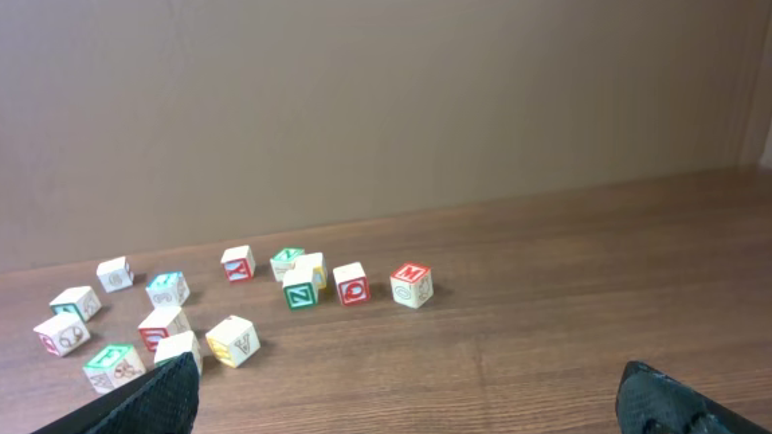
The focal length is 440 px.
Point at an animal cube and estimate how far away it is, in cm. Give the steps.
Location: (231, 337)
Edge pixels: (214, 355), (253, 326)
Size in pixels = √((253 - 214)² + (355 - 326)²) = 49 px
Real size ≈ 4.2 cm
Distance from the camera = focal length · real size / size in pixels = 440 · 4.2 / 49 = 37.7 cm
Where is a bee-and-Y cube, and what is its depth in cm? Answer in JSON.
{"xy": [165, 323], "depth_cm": 41.1}
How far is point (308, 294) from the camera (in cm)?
45.4
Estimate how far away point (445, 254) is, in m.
0.518
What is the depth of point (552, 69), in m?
0.570
